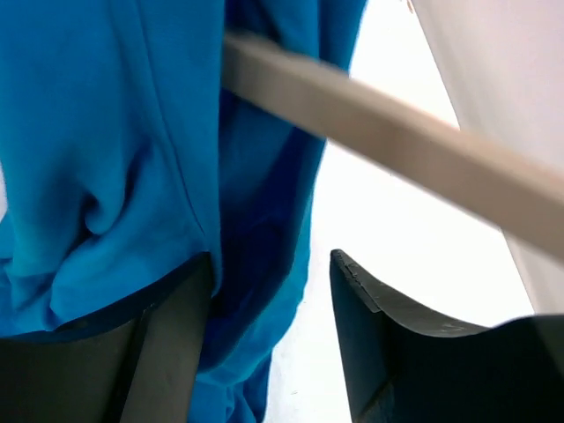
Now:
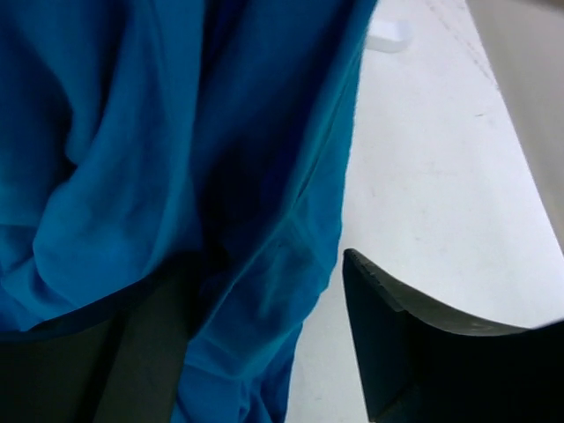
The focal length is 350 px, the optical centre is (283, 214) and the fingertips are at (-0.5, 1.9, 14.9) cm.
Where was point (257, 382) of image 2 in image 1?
[239, 384]
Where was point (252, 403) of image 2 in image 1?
[236, 402]
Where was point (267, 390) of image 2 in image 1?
[249, 389]
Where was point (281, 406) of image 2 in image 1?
[262, 403]
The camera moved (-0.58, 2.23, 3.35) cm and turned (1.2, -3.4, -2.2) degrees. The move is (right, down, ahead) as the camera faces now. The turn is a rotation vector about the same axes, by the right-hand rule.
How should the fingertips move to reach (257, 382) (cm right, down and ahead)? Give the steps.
Match in image 1: (239, 384)
Lens distortion: small
Without the rotation = (239, 384) rotated by (-1.2, 3.4, 2.2) degrees = (253, 391)
Disparity in y = 391 − 382 = 9 px, too small to triangulate
Depth ≈ 22.8 cm
Right of the camera ≈ -1.7 cm
Down from the camera ≈ 11.1 cm
Offset = (right, down, depth) − fingertips = (-1.7, 11.1, 22.8) − (-0.5, 1.9, 14.9) = (-1.2, 9.2, 7.9) cm
Between the fingers? no
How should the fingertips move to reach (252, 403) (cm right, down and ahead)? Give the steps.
Match in image 1: (236, 402)
Lens distortion: small
Without the rotation = (236, 402) rotated by (-1.2, 3.4, 2.2) degrees = (249, 409)
Disparity in y = 409 − 403 = 6 px, too small to triangulate
Depth ≈ 22.2 cm
Right of the camera = (x − centre x) × depth ÷ focal length = (252 − 283) × 22.2 ÷ 350 = -2.0 cm
Down from the camera = (y − centre y) × depth ÷ focal length = (403 − 214) × 22.2 ÷ 350 = 12.0 cm
Offset = (right, down, depth) − fingertips = (-2.0, 12.0, 22.2) − (-0.5, 1.9, 14.9) = (-1.5, 10.1, 7.3) cm
Between the fingers? no
